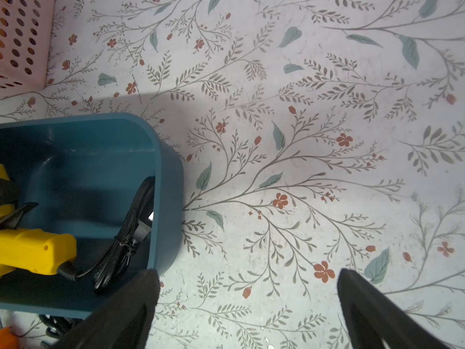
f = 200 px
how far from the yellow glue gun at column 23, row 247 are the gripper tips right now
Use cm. approximately 24.1 cm
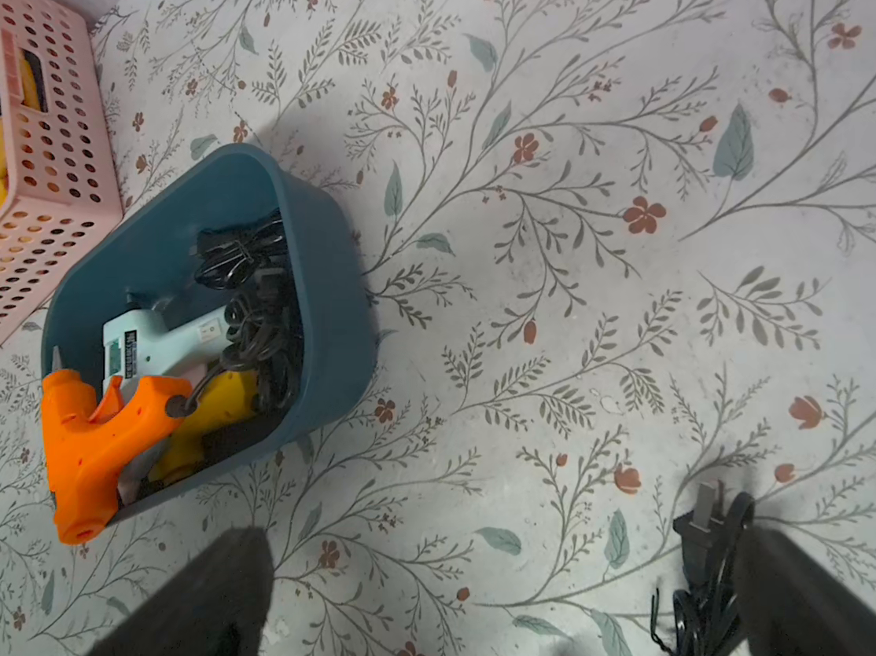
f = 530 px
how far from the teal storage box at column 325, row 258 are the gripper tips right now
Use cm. approximately 22.7 cm
